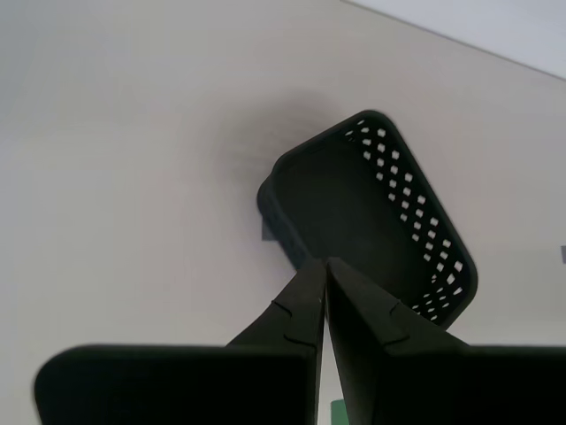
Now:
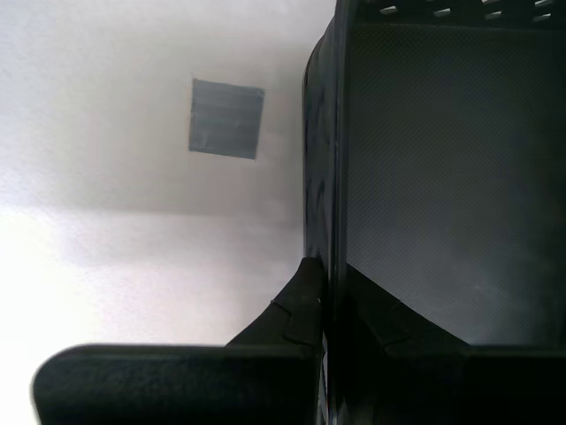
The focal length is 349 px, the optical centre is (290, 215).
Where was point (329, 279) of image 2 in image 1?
on the gripper
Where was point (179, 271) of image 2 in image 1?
[265, 294]
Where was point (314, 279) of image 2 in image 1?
on the gripper
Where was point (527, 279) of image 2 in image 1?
[420, 287]
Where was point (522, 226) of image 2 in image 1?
[409, 262]
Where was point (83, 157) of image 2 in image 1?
[230, 249]
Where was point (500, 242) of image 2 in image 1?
[401, 270]
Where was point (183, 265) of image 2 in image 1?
[267, 291]
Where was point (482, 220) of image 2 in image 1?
[390, 261]
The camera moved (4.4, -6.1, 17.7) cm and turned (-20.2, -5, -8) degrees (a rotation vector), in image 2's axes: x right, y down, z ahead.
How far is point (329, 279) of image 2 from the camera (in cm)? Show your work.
Match in image 1: it moves with the camera, so can't triangulate
Depth by eye ≈ 8.9 cm
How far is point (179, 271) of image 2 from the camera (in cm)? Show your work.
Match in image 1: (265, 294)
Lens distortion: small
Without the rotation = (265, 294) rotated by (20.2, 5, 8) degrees = (294, 168)
Parallax in x = 294 - 179 = 115 px
Pixels from centre = 294 - 290 = 4 px
Depth = (focal length * move right - pixels from centre * move ahead) / parallax = (349 * 4.4 - 4 * 17.7) / 115 = (1535.6 - 70.8) / 115 = 1464.8 / 115 = 12.7 cm
